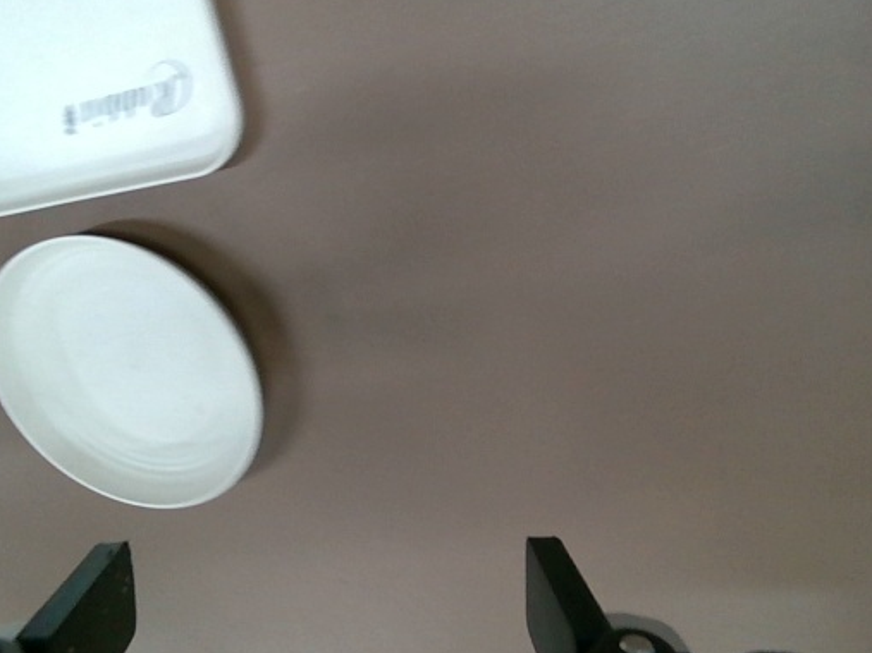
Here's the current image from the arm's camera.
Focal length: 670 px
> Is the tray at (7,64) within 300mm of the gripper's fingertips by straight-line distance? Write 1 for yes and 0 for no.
0
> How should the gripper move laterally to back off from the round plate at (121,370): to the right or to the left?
right
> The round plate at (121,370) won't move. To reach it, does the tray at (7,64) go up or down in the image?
down
